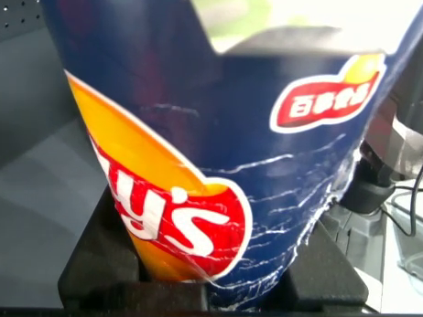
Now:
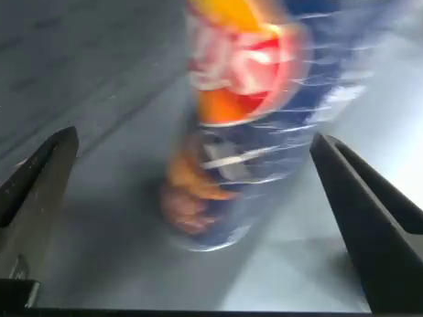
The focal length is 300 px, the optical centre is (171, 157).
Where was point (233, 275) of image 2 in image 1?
[23, 147]
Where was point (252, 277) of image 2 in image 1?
[37, 150]
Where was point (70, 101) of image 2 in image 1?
out of view
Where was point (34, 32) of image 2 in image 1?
out of view
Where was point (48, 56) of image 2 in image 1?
out of view
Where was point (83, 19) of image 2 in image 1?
out of view
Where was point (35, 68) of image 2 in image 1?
out of view
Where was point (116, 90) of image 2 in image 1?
out of view
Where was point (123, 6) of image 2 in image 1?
out of view
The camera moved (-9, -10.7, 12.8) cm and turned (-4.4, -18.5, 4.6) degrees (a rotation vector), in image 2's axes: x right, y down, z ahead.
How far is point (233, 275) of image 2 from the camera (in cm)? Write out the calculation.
In image 1: (23, 147)
Lens distortion: small
With the camera's turn undone = (23, 147) rotated by (4.4, 18.5, -4.6) degrees = (129, 133)
Shift in y = 133 − 275 = -142 px
Pixels from centre = 133 − 157 = -24 px
Depth = (focal length × move down − pixels from centre × move ahead) / shift = (300 × (-10.7) − (-24) × 12.8) / (-142) = (-3210 − (-307.2)) / (-142) = -2902.8 / (-142) = 20.4 cm
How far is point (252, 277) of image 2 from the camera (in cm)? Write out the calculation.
In image 1: (37, 150)
Lens distortion: small
With the camera's turn undone = (37, 150) rotated by (4.4, 18.5, -4.6) degrees = (140, 134)
Shift in y = 134 − 277 = -143 px
Pixels from centre = 134 − 157 = -23 px
Depth = (focal length × move down − pixels from centre × move ahead) / shift = (300 × (-10.7) − (-23) × 12.8) / (-143) = (-3210 − (-294.4)) / (-143) = -2915.6 / (-143) = 20.4 cm
